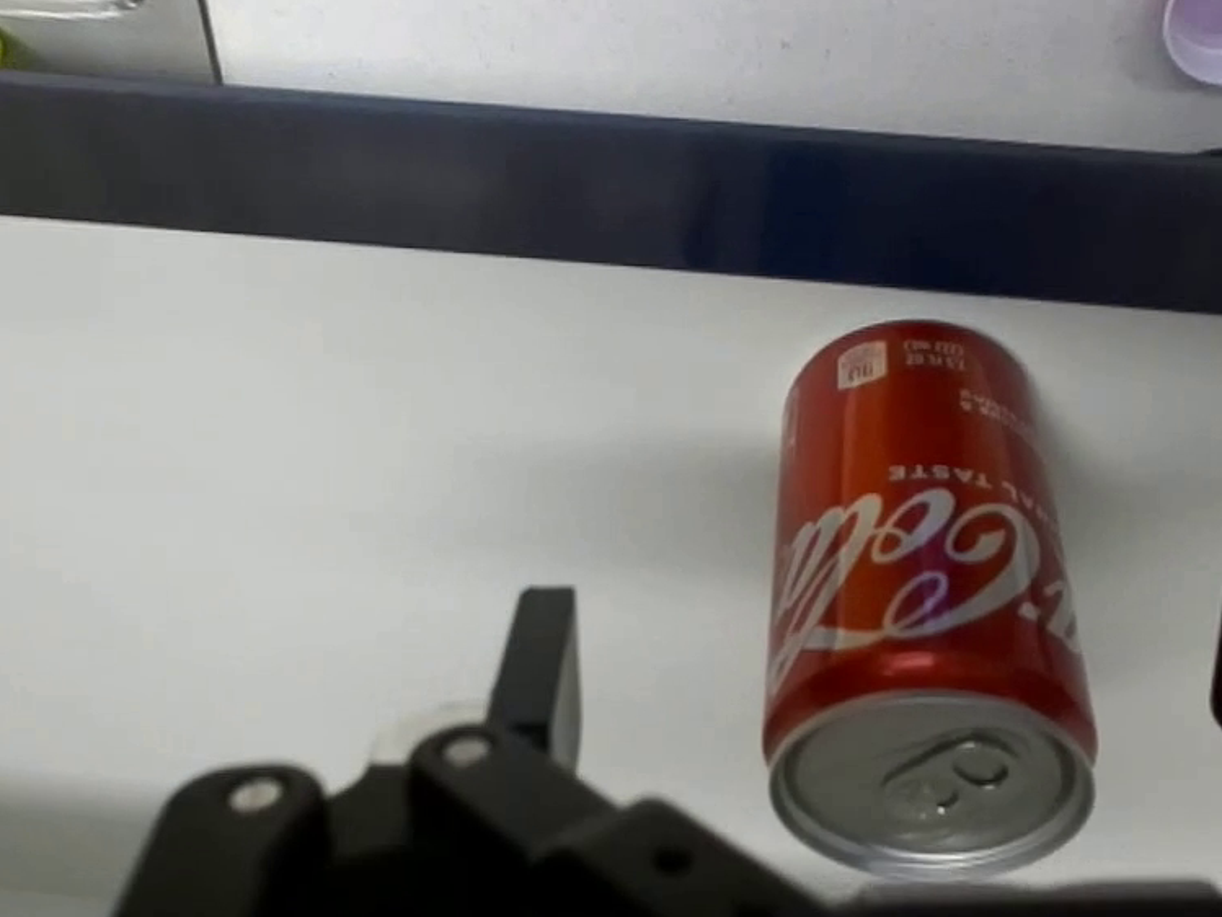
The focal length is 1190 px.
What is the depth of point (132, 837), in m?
0.45
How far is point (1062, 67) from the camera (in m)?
0.87
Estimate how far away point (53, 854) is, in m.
0.47
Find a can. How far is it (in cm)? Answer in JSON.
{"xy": [927, 691], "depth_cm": 18.9}
